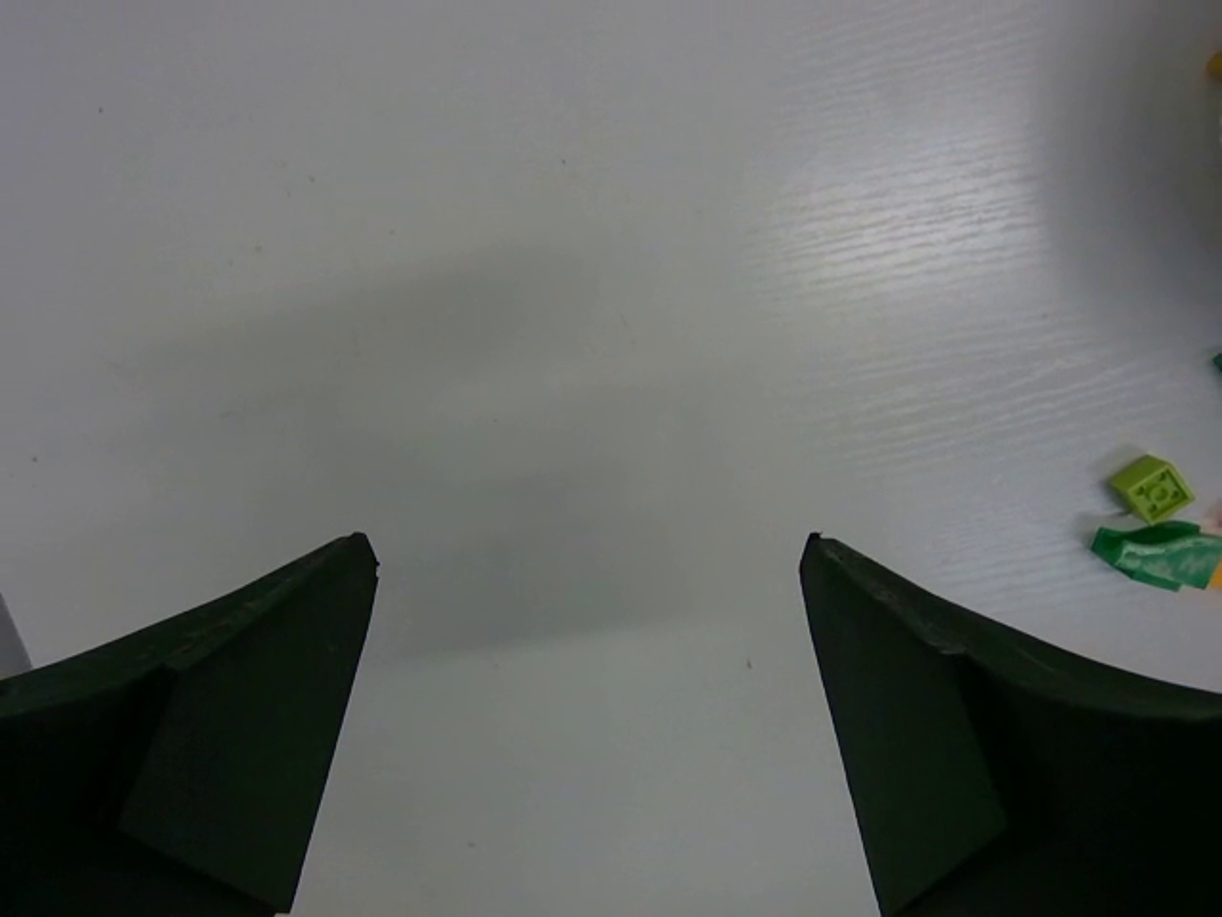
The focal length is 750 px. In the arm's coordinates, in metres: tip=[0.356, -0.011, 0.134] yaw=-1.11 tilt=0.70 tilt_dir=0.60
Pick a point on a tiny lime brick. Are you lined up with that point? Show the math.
Tiny lime brick: at (1152, 488)
Going straight down, the gripper lands at: (637, 449)
Offset right in the picture: about 0.173 m
Offset up in the picture: about -0.010 m
Picture right, in the arm's axes = (cos(yaw), sin(yaw)) = (cos(-1.11), sin(-1.11)) = (0.445, -0.896)
Picture up, in the arm's axes = (-sin(yaw), cos(yaw)) = (0.896, 0.445)
Move = offset right * picture right + offset up * picture up = 0.173 * (0.445, -0.896) + (-0.010) * (0.896, 0.445) = (0.068, -0.159) m
Goal = tip + move = (0.356, -0.011) + (0.068, -0.159) = (0.424, -0.170) m
Length of the move = sqrt(0.068^2 + (-0.159)^2) = 0.173 m
Lined up (within 0.02 m)? 0.173 >= 0.02, so no
